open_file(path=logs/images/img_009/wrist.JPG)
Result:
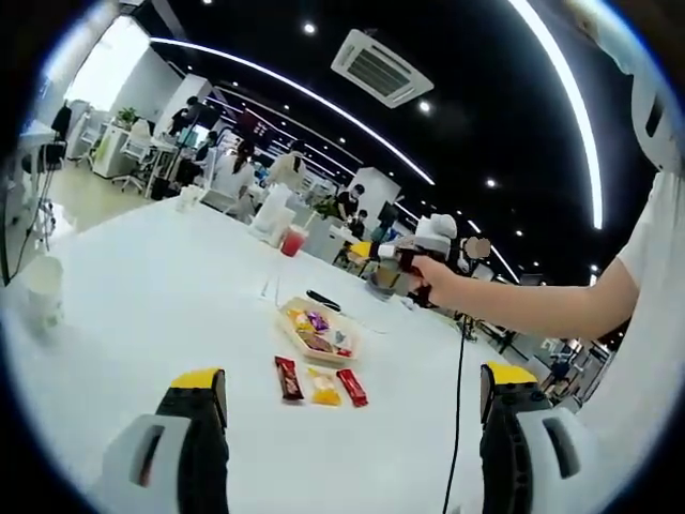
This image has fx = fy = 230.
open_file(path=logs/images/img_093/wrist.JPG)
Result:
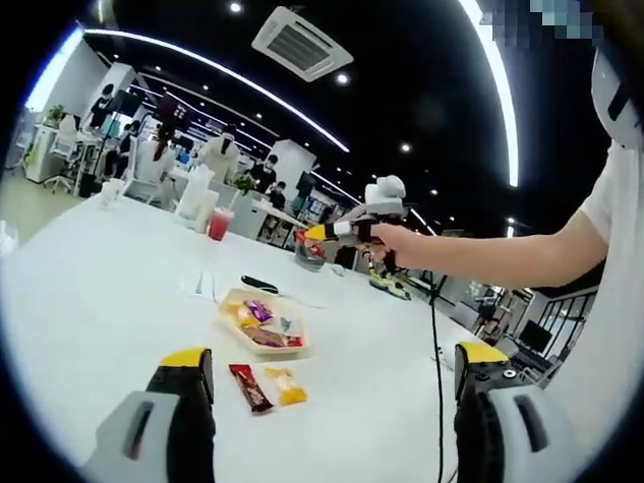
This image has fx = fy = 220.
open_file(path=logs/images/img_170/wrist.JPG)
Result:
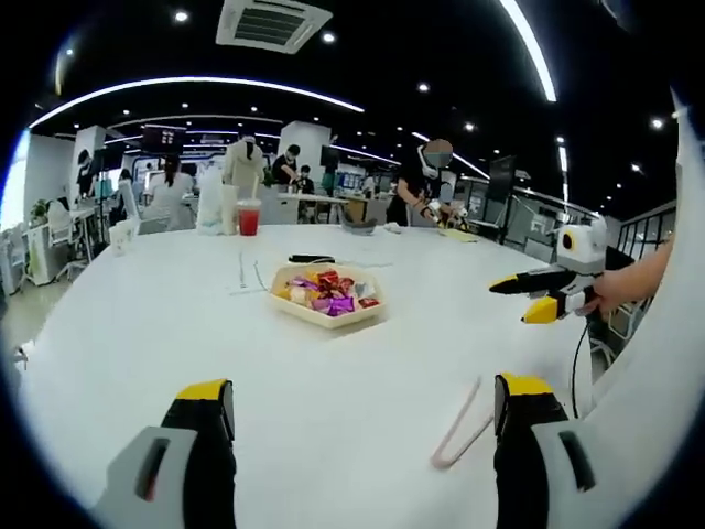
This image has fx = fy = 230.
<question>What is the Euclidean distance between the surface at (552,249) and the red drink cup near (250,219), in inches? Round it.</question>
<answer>Approx. 215 inches.</answer>
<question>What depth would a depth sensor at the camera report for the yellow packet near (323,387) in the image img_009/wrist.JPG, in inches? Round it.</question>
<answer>Approx. 13 inches.</answer>
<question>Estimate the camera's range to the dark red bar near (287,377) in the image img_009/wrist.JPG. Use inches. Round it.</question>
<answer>Approx. 12 inches.</answer>
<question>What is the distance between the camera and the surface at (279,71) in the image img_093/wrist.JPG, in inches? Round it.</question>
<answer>Approx. 104 inches.</answer>
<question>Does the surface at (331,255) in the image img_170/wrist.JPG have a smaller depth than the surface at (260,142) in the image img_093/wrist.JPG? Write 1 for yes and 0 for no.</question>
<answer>1</answer>
